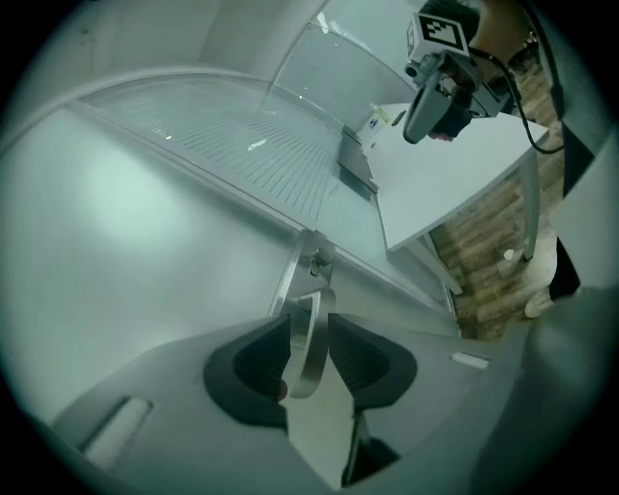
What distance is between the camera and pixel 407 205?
1.317ft

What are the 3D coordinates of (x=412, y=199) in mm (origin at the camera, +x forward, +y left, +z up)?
(391, -318, 137)

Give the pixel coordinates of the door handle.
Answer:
(307,334)

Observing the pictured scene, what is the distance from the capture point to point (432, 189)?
32.9 centimetres

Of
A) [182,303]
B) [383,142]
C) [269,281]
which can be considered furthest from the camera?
[383,142]

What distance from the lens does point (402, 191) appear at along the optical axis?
44.6 cm

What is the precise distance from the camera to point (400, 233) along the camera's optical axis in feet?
1.268

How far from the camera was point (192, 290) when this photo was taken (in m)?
0.136

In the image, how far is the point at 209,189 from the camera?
215 millimetres

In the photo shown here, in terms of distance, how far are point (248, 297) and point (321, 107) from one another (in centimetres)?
246.2

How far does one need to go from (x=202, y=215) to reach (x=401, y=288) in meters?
0.482

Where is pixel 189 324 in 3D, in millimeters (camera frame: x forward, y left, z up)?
(116, 129, -86)

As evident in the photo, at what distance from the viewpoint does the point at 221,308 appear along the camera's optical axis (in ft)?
0.470

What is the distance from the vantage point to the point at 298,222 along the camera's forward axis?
0.268m

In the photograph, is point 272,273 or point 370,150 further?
point 370,150

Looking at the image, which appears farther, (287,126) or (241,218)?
(287,126)

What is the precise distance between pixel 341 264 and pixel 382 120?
1.424m

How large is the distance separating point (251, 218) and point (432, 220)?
414 millimetres
